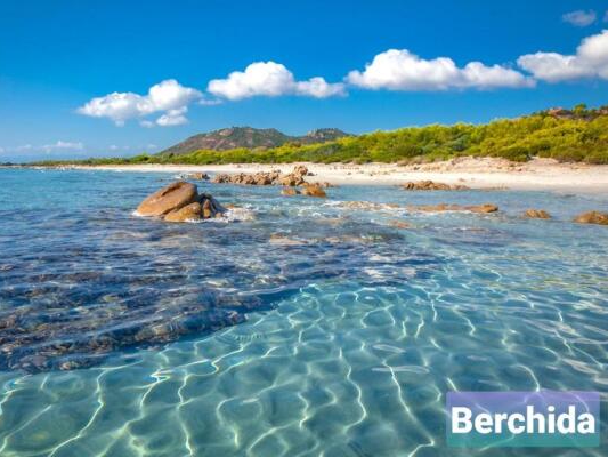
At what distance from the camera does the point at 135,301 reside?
5.82 m

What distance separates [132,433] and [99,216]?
1232 cm

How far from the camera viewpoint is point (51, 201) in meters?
19.5

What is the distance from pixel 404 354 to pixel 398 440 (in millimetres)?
1344

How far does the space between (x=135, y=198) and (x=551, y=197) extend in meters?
19.0

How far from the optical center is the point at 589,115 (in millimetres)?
50547

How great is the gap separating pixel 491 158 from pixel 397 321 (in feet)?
108

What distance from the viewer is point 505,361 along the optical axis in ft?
14.2

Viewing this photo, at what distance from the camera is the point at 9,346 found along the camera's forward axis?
14.6 ft

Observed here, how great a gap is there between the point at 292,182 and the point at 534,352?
24437 millimetres

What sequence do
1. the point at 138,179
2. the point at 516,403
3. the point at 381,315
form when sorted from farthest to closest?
the point at 138,179
the point at 381,315
the point at 516,403

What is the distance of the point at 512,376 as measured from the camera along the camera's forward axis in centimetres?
406

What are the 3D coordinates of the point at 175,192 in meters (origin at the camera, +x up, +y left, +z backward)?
(1.20, 4.32, -15.21)

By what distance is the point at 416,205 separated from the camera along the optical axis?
17562 millimetres

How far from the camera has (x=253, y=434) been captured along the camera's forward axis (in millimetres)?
3232

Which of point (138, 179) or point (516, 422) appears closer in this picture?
point (516, 422)

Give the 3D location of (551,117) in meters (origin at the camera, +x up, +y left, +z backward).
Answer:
(10.77, -23.93, -45.22)

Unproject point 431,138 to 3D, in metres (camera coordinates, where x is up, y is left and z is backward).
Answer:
(9.46, -13.46, -48.89)

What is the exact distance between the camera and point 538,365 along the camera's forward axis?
14.0 ft

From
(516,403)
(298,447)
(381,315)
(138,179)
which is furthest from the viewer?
(138,179)

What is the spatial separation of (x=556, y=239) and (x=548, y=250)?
157 centimetres

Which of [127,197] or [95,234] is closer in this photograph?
[95,234]

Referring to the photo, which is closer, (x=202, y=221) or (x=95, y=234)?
(x=95, y=234)
